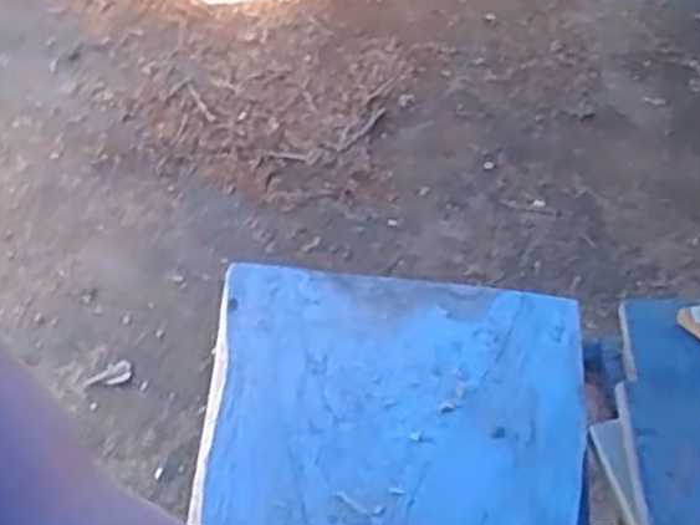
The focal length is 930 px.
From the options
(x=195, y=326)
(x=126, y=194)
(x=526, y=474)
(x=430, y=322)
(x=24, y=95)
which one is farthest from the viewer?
(x=24, y=95)

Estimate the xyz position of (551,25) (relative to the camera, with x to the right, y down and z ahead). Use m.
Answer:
(0.540, -0.635, 2.475)

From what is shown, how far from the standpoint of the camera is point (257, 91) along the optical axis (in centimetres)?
210.1

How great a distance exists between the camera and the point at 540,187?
6.202 ft

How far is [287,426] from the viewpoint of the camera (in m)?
0.722

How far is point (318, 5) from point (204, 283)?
0.984 m

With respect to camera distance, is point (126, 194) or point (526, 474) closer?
point (526, 474)

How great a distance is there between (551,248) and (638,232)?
19.9 cm

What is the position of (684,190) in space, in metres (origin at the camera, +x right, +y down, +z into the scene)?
(0.691, -0.149, 1.873)

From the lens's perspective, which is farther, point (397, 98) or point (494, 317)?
point (397, 98)

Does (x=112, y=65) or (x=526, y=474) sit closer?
(x=526, y=474)

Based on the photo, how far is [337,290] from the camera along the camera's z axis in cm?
81.0

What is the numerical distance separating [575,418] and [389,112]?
143.9 cm

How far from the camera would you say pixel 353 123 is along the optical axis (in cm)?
200.9

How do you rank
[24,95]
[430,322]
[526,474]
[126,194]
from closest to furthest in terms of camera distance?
[526,474]
[430,322]
[126,194]
[24,95]

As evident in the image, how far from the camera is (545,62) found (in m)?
2.238

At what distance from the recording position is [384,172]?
190.0cm

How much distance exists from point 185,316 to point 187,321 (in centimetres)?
1.3

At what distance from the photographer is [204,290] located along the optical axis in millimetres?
1687

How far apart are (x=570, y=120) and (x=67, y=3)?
1.220 meters

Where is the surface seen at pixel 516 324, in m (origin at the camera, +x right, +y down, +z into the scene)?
(0.143, 0.053, 0.785)

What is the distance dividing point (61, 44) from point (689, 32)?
161.6 centimetres

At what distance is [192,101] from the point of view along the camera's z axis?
2.069 meters
